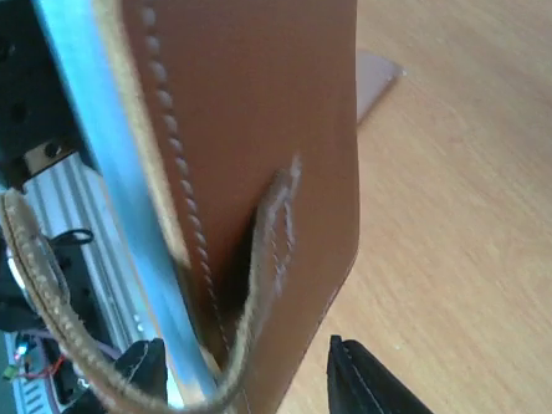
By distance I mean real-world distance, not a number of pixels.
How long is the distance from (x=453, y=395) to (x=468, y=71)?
0.35 meters

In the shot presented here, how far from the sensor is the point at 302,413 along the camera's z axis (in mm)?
439

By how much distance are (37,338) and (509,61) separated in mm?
600

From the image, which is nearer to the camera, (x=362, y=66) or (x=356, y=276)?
(x=356, y=276)

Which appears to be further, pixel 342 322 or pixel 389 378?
pixel 342 322

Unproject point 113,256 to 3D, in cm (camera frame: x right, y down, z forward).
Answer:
(-19.2, 5.9, 56.8)

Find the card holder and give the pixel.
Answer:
(260, 83)

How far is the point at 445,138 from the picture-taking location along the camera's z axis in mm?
525

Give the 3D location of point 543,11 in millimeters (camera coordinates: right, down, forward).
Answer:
(305, -223, 566)

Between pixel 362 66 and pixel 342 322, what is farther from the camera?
pixel 362 66

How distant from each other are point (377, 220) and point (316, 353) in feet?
0.47

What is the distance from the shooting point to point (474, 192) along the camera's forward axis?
49.0 cm

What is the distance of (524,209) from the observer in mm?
470

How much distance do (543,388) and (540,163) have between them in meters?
0.21

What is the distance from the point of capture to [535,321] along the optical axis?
0.42 m

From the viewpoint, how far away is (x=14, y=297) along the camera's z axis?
41.8cm

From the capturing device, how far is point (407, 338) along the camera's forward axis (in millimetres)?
445

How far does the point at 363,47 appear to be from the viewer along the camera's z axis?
0.61 m
